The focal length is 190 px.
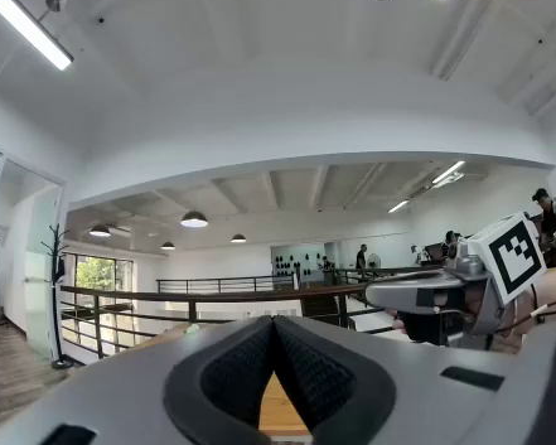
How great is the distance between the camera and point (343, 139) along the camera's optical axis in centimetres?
176.7

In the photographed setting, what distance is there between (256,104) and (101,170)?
7.513 feet

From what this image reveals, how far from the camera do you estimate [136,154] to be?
6.495 ft

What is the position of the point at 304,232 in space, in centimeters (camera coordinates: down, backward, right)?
(41.1, -764.9, 107.5)

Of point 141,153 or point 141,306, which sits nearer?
point 141,153

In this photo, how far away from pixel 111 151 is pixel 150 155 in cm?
87.1

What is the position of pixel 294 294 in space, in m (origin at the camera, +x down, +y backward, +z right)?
(0.582, -1.476, 0.134)

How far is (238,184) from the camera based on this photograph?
568.8cm

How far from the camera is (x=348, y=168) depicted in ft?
16.437

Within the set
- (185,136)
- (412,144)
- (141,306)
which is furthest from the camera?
(141,306)

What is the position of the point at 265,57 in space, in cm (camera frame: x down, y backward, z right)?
(-230.3, -215.1, -16.0)

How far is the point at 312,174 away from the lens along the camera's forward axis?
554.3cm

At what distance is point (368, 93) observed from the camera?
192.0 centimetres

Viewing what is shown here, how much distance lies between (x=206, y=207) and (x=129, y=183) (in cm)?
491.7

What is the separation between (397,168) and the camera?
4710 millimetres

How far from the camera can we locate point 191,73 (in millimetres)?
2174

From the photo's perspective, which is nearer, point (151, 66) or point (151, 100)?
point (151, 66)

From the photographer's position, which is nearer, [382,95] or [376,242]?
[382,95]

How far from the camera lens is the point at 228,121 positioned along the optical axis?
1.941m

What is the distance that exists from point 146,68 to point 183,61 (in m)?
0.530

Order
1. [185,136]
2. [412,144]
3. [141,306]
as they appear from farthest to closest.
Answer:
[141,306] → [185,136] → [412,144]

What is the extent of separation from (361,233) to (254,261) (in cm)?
456.9

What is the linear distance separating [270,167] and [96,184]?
237.7 centimetres
